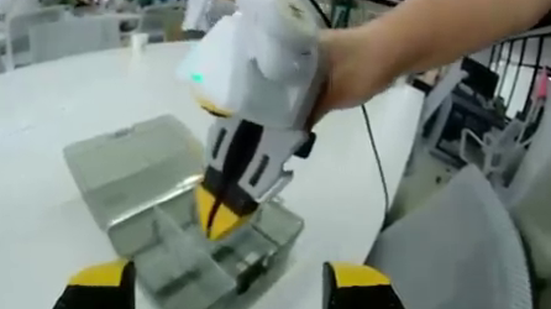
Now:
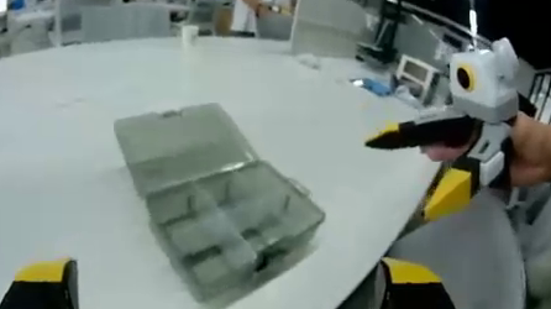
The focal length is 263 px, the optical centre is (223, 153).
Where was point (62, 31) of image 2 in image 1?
[13, 53]
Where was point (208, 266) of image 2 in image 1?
[184, 296]
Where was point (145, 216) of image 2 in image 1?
[108, 250]
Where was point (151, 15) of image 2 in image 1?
[100, 27]
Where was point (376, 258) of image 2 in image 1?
[362, 257]
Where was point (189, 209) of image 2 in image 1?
[155, 235]
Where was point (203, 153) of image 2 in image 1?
[161, 172]
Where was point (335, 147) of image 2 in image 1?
hidden
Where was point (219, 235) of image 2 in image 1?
[190, 260]
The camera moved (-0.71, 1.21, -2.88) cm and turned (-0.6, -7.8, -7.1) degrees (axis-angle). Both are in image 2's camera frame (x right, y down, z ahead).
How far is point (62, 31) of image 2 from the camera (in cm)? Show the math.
In image 1: (13, 53)
Lens distortion: too large to triangulate
Depth ≈ 145.3 cm
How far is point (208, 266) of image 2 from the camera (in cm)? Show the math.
In image 1: (184, 296)
Lens distortion: too large to triangulate
Depth ≈ 25.2 cm
